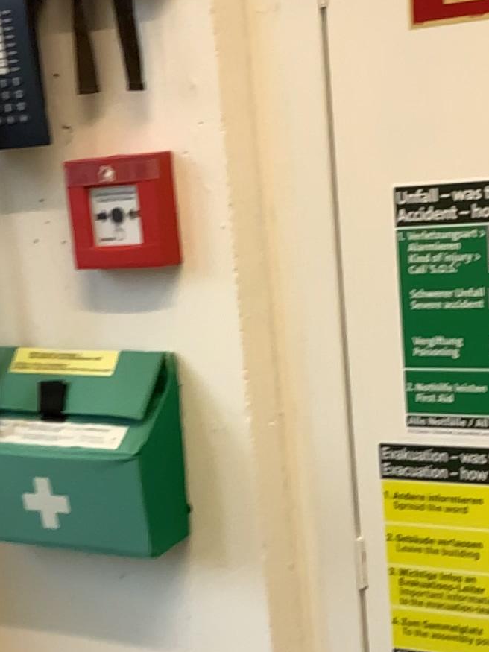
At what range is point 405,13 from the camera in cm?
131

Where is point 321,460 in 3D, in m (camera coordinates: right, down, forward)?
(0.10, 0.17, 1.46)

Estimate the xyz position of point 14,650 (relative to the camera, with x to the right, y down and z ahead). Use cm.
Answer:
(-33, 46, 168)

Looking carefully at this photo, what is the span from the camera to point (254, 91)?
139 cm

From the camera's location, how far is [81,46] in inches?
57.4

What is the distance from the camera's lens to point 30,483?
58.2 inches

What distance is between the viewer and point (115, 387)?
147cm

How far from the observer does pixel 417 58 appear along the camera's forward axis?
1312 mm

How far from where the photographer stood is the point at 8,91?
1461 mm

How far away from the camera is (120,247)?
1.45 m

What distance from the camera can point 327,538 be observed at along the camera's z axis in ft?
4.87

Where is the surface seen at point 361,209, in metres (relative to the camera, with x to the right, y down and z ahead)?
(0.13, -0.13, 1.38)
